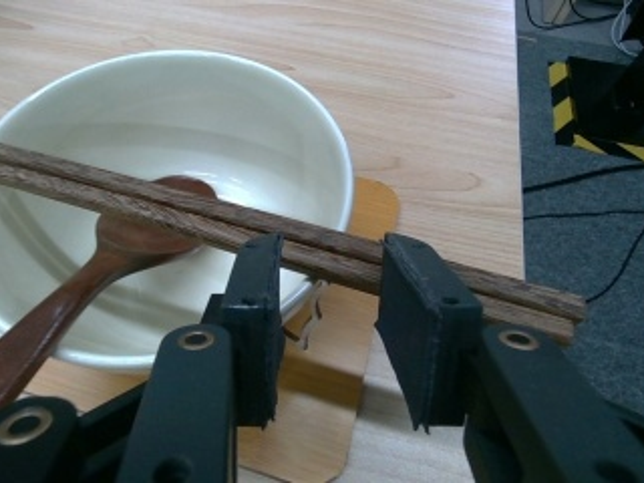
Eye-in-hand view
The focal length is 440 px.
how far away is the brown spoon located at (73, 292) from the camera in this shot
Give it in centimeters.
11 cm
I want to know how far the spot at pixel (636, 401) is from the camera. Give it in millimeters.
799 mm
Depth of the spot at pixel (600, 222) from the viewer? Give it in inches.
39 in
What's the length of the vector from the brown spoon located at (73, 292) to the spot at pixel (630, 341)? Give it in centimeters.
100 cm
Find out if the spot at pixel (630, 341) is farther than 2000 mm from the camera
nope
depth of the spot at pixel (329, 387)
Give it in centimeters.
17 cm
